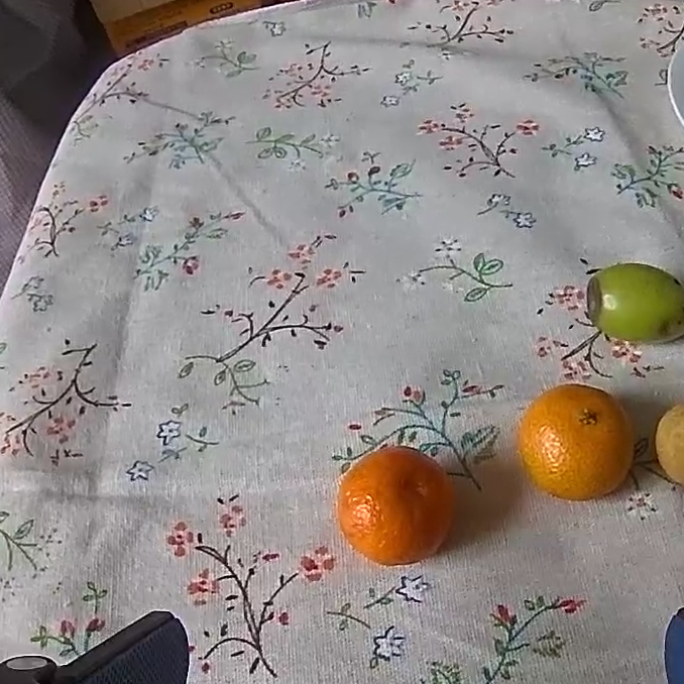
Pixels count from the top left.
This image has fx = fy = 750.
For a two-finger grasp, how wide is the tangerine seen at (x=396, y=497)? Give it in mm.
~32 mm
